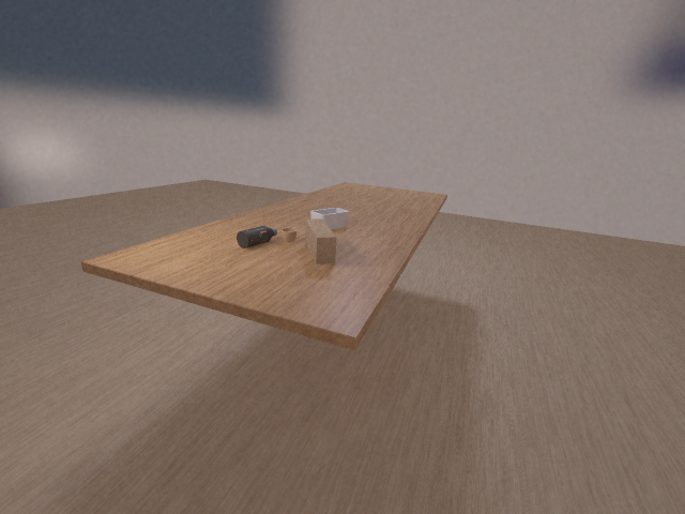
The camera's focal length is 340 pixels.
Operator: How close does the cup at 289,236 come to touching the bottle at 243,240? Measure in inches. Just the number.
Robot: 0.6
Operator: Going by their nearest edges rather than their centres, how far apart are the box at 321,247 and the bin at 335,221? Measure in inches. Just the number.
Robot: 5.2
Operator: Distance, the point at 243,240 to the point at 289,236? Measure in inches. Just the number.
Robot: 6.1
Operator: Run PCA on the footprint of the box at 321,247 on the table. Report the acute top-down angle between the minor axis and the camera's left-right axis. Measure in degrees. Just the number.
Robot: 16
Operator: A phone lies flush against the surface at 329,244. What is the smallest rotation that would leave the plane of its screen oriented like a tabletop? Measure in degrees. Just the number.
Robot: 90
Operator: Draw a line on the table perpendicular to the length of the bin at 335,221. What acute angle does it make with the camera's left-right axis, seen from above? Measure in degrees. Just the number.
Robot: 45
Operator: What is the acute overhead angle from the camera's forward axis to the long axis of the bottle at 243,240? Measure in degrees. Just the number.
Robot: 34
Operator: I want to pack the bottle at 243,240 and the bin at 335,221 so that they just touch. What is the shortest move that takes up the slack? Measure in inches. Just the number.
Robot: 8.1
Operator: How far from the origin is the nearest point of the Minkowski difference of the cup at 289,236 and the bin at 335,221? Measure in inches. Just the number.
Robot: 6.0
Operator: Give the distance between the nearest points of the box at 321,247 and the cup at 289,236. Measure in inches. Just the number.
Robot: 1.2
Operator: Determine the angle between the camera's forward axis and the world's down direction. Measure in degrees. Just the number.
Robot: 70
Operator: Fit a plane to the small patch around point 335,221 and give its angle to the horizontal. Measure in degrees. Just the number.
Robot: 90
